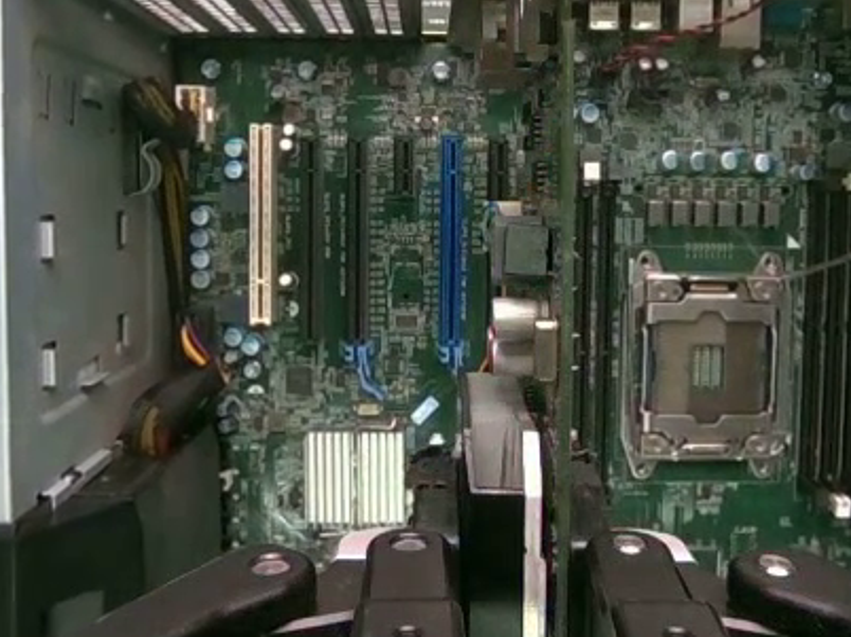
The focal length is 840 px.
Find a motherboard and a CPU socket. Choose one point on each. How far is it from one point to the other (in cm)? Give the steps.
Motherboard: pixel (377, 250), depth ≈ 36.5 cm
CPU socket: pixel (701, 333), depth ≈ 36.9 cm
Gap in the image plane ≈ 14.7 cm
Depth gap = 36.9 − 36.5 = 0.4 cm
Distance = √(gap in the image plane² + depth gap²) = √(14.7² + 0.4²) = 14.7 cm
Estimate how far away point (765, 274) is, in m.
0.370
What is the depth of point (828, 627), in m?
0.093
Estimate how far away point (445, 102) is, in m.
0.364
